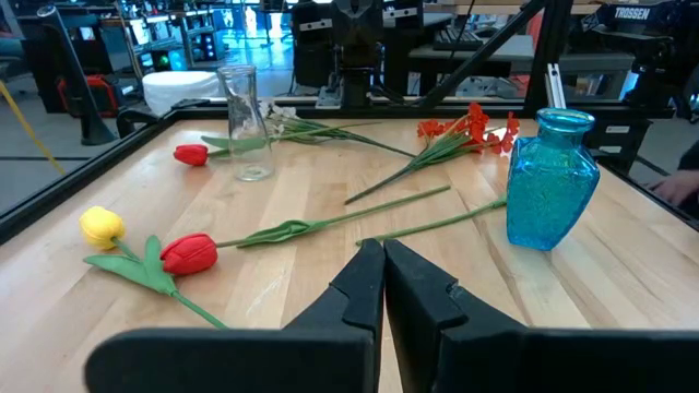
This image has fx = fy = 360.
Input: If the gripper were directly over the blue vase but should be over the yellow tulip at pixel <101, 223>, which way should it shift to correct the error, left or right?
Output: left
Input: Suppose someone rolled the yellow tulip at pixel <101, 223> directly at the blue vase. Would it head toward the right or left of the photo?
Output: right
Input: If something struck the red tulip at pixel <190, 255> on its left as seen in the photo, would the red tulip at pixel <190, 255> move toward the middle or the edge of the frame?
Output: the middle
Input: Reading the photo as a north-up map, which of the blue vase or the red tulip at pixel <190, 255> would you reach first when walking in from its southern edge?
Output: the red tulip
